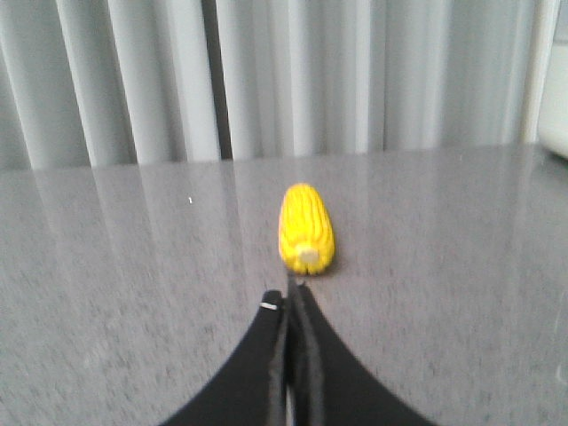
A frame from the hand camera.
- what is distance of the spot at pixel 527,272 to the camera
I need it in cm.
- About 37.7 centimeters from the camera.
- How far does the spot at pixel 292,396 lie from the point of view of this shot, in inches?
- 3.7 inches, roughly.
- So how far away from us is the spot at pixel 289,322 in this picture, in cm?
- Somewhere near 9.3 centimeters.
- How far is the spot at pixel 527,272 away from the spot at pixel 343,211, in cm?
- Best guess: 20.9 centimeters.
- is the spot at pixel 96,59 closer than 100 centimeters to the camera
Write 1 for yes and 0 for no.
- 1
